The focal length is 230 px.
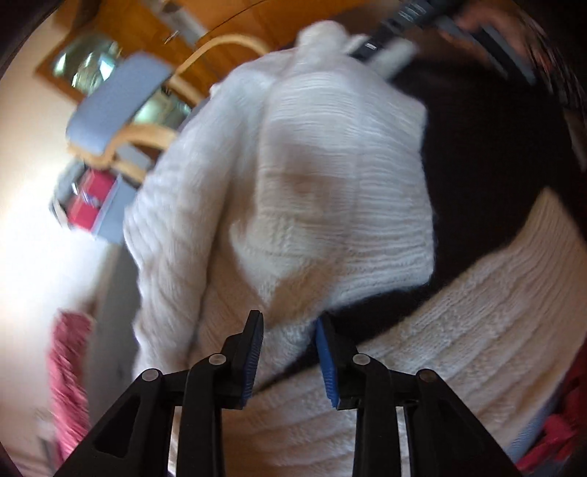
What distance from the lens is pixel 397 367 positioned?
0.287 feet

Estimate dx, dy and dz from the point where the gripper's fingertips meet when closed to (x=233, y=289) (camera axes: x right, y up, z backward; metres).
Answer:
(-0.036, 0.011, -0.015)

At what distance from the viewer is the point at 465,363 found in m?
0.07

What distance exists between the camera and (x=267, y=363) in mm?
115

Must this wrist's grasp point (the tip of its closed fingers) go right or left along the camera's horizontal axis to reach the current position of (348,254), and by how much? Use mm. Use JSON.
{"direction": "right", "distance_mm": 28}

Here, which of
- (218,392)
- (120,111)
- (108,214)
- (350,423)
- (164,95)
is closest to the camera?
(218,392)

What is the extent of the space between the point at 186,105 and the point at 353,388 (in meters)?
3.41

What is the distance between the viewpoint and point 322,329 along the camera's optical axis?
0.321 feet

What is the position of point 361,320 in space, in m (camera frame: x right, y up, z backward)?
(0.037, -0.034, -0.106)

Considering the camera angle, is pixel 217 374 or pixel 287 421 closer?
pixel 217 374

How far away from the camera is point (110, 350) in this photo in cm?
26.0

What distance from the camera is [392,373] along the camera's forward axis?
2.81 inches

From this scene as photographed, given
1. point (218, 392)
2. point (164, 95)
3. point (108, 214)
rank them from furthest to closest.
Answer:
point (164, 95) → point (108, 214) → point (218, 392)

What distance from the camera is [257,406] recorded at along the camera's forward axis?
0.370 ft

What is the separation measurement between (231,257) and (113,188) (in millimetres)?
1996

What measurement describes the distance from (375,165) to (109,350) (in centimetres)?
43.2

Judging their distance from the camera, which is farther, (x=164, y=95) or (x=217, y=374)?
(x=164, y=95)

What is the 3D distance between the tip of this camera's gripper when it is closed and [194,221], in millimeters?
91

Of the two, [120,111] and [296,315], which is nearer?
[296,315]

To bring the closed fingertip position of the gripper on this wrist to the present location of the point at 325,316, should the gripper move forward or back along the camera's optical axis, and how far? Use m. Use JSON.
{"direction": "back", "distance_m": 0.024}

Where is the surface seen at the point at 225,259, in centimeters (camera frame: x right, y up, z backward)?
(-4.5, -0.5, -15.6)

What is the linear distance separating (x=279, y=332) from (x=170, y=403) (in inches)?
2.60

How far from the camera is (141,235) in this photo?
9.06 inches

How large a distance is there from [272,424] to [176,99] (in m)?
3.68

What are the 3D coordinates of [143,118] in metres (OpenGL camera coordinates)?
(-2.063, 1.926, -2.283)

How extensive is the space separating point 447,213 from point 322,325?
0.294 ft

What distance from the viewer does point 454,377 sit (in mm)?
71
